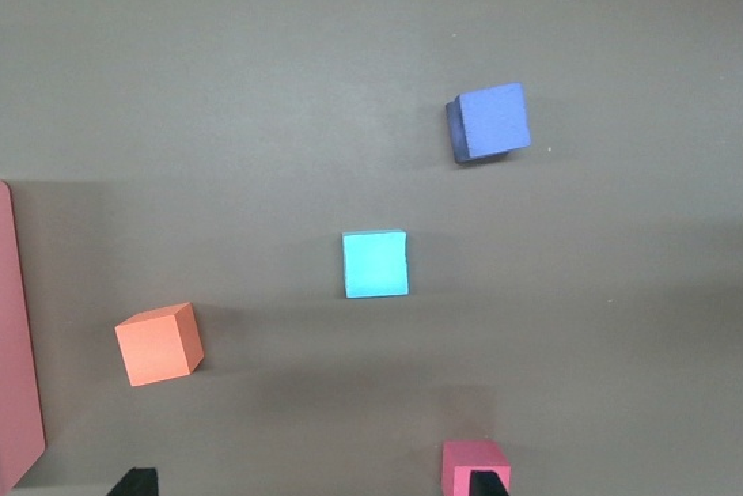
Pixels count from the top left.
Q1. If you ran np.fliplr on the photo, which side would the orange foam cube at (159, 339) appear on, left or right?
A1. right

Q2. Seen from in front of a backlit sign showing this photo, does the blue block at (376, 267) appear to the right or left of the orange foam cube at (159, 339)?
A2. right

